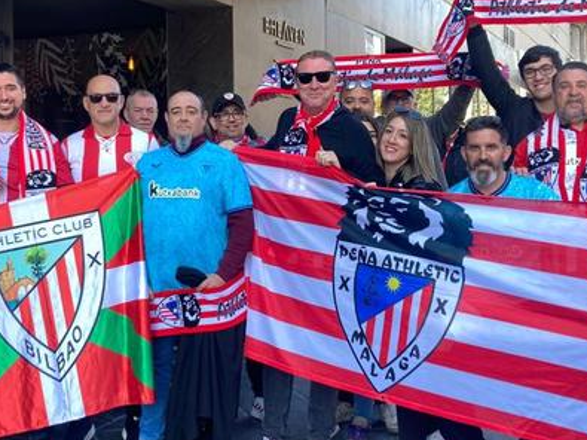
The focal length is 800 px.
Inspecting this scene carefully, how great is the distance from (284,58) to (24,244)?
5.94 metres

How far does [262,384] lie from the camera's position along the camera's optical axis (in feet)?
16.3

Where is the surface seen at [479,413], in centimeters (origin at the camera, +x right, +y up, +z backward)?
(87, -91, -385)

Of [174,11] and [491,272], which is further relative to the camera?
[174,11]

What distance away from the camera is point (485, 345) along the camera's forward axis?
3.85 m

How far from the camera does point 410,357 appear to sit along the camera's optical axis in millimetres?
4012

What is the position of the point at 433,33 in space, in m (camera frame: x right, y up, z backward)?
(2.57, 3.45, -14.82)

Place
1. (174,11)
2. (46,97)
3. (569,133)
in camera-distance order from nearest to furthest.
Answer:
(569,133), (174,11), (46,97)

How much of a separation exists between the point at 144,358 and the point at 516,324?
1.89 meters

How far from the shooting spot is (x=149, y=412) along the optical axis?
170 inches

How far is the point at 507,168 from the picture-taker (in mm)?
4479

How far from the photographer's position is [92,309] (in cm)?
420

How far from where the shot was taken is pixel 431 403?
13.0 ft

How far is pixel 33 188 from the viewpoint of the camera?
4.40m

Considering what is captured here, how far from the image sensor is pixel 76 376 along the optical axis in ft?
13.7

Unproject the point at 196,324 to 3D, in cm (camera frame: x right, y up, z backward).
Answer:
(-50, -54, -413)

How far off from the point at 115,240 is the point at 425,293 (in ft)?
5.41

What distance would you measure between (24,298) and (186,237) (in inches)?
36.4

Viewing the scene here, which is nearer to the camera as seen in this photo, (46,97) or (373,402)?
(373,402)

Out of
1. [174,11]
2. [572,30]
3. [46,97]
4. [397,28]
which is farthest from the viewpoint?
[572,30]

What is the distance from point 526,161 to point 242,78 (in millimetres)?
4699

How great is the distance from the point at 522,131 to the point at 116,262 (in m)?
2.45

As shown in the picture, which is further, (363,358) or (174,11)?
(174,11)
